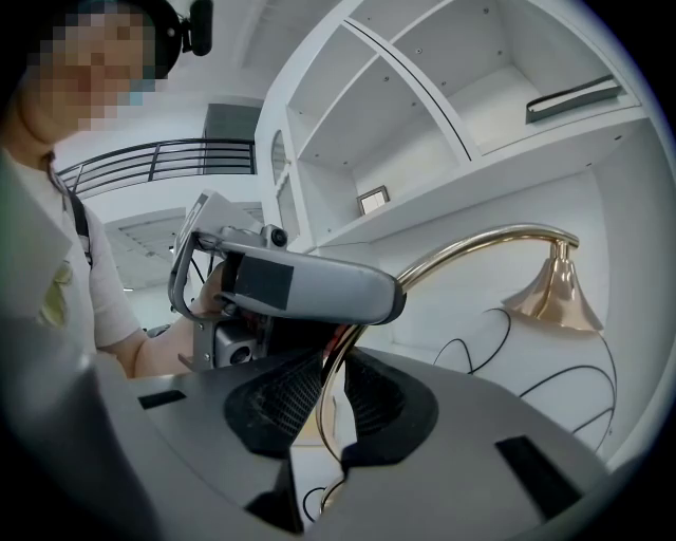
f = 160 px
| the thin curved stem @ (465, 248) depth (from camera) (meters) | 0.069 |
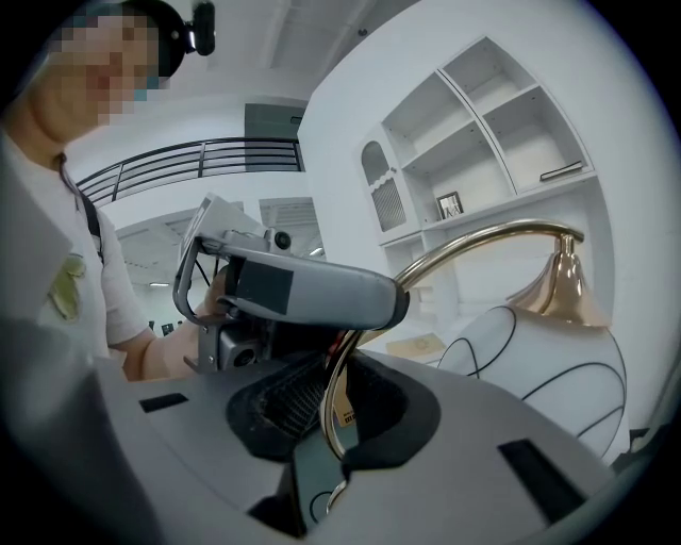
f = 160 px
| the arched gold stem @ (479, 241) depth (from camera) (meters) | 0.070 |
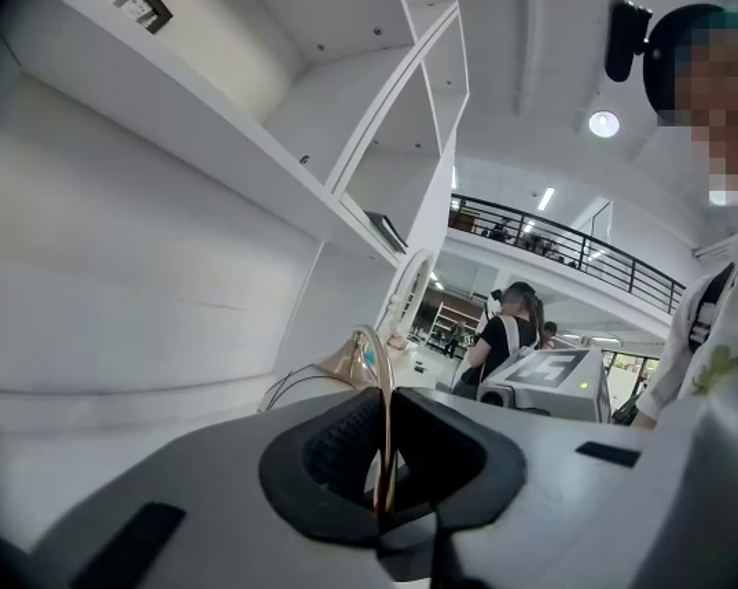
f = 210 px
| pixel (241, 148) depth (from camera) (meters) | 0.150 |
